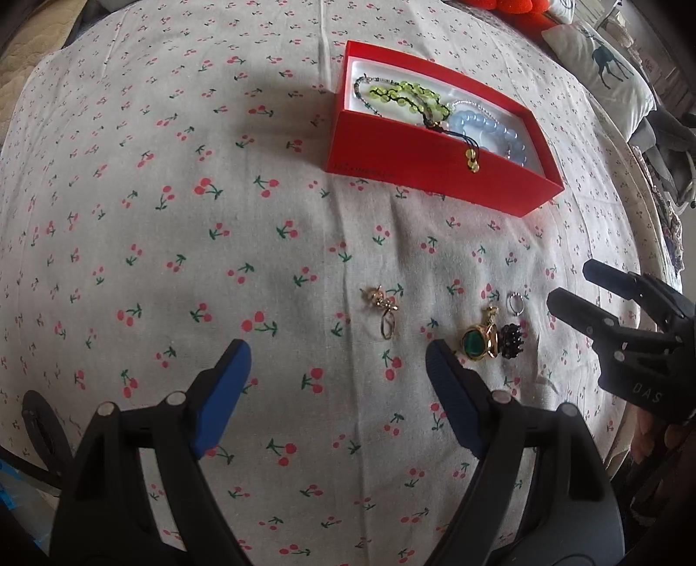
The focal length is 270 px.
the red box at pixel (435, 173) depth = 16.3 cm
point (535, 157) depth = 16.7 cm
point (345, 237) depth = 15.7 cm
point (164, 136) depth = 15.2 cm
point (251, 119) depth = 16.6 cm
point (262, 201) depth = 15.1 cm
